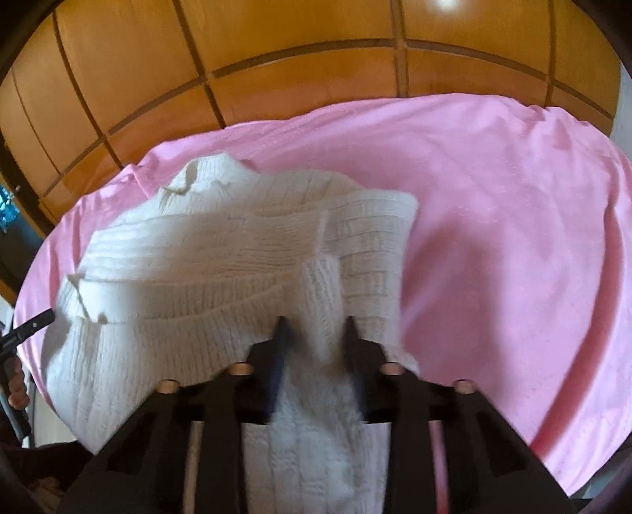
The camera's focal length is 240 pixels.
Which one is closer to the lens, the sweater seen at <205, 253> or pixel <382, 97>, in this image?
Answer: the sweater seen at <205, 253>
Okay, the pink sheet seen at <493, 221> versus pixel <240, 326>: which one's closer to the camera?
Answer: It's pixel <240, 326>.
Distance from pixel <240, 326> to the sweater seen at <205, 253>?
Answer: Somewhere around 8.7 centimetres.
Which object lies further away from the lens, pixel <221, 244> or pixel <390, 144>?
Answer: Pixel <390, 144>, I'd say.
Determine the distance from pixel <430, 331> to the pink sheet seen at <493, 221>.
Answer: Looks like 14.3 centimetres.
